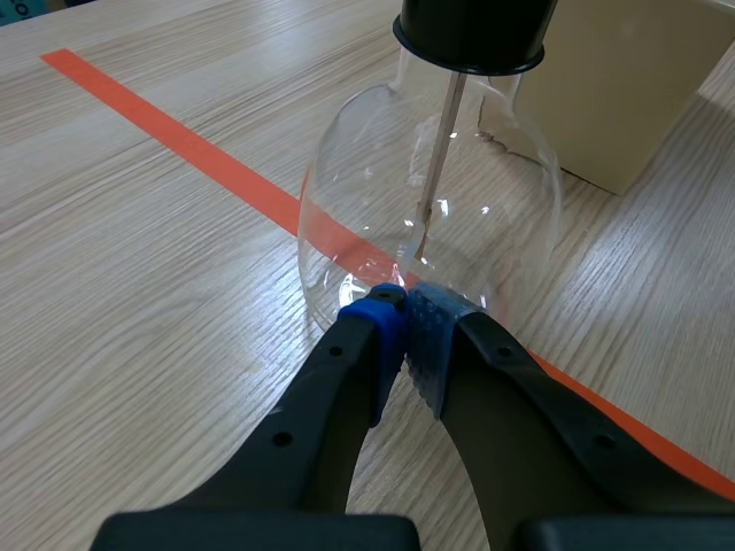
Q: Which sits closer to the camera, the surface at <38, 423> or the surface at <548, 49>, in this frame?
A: surface at <38, 423>
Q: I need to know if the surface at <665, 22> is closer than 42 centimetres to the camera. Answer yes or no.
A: yes
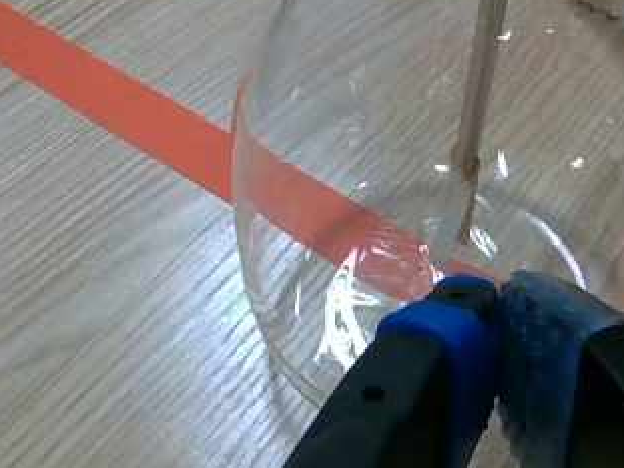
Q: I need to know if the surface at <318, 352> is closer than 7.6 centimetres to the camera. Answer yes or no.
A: no
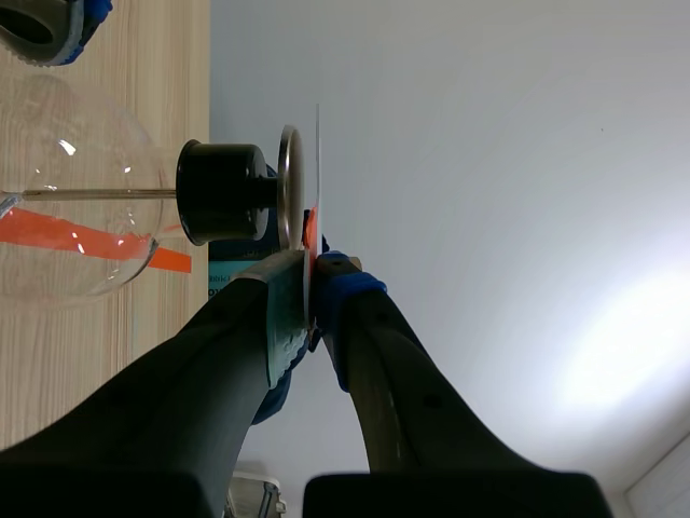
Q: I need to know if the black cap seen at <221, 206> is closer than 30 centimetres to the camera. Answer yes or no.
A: yes
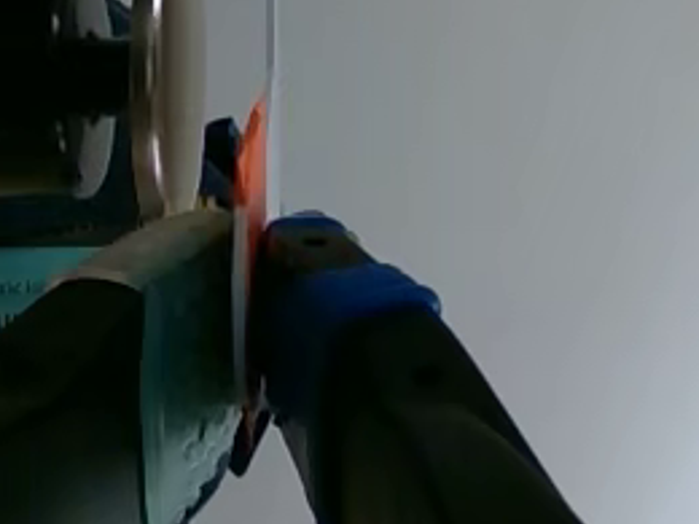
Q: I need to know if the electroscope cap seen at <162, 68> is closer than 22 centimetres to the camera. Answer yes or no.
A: yes
